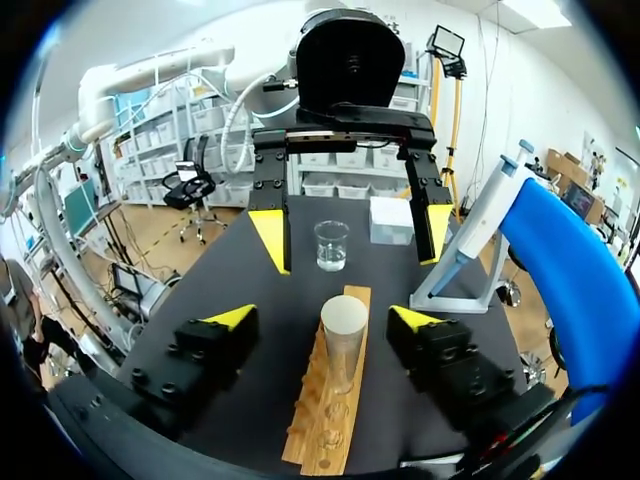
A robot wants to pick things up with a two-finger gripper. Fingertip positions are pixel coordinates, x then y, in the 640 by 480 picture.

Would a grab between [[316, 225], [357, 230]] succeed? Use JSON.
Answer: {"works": false, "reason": "misses"}

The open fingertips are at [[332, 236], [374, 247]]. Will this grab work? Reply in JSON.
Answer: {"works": false, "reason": "finger_hits_object"}

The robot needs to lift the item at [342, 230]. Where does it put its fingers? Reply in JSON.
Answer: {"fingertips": [[310, 242], [353, 242]]}

